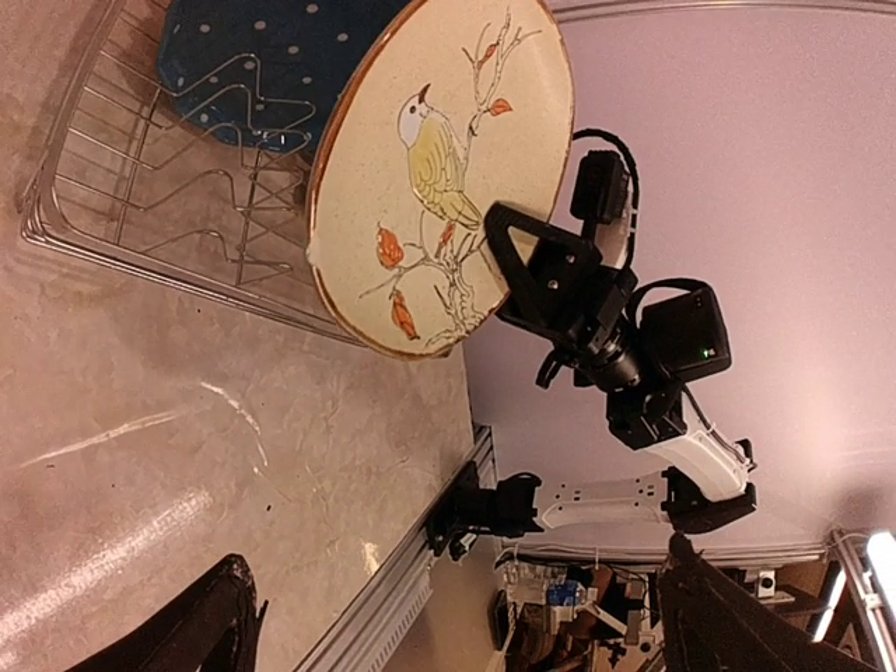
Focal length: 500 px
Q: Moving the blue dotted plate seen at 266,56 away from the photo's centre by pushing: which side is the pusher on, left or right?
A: right
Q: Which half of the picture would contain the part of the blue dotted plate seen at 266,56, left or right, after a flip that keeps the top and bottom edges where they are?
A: right
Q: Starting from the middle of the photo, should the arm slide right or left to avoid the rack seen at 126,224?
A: right
